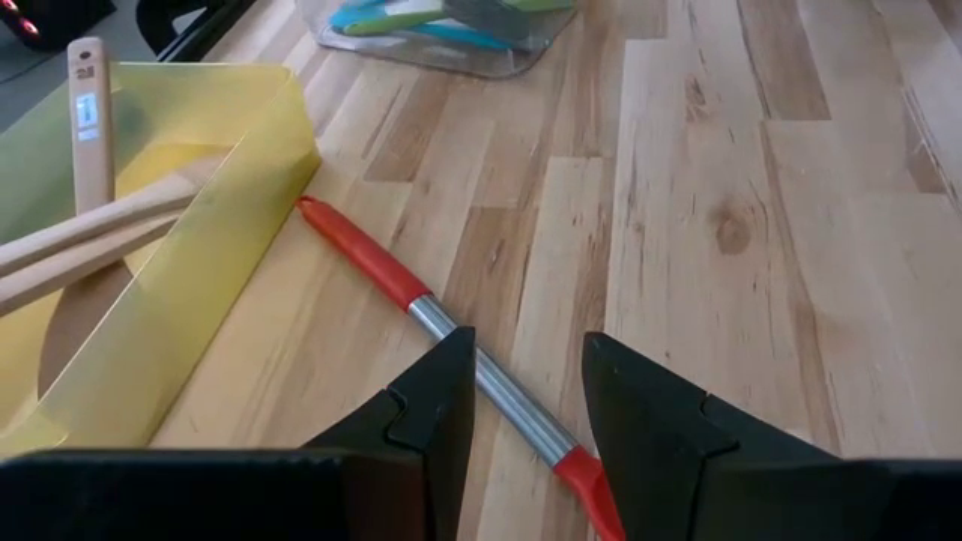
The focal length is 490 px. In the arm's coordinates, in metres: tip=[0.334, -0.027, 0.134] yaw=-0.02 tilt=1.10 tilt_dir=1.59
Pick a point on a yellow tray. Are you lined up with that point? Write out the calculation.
Yellow tray: pixel (226, 196)
Going straight down, the gripper lands at: (538, 525)
Gap right in the image ≈ -0.159 m
Gap up in the image ≈ 0.156 m
Image right, in the arm's axes = (cos(yaw), sin(yaw)) = (cos(-0.02), sin(-0.02)) = (1.000, -0.020)
Image up, in the arm's axes = (-sin(yaw), cos(yaw)) = (0.020, 1.000)
Move = gap right · image right + gap up · image up = -0.159 · (1.000, -0.020) + 0.156 · (0.020, 1.000) = (-0.156, 0.159) m
New position = tip + move = (0.334, -0.027) + (-0.156, 0.159) = (0.178, 0.132) m
Length of the move = √((-0.156)² + 0.159²) = 0.223 m
Lined up (within 0.02 m)? 0.223 ≥ 0.02, so no
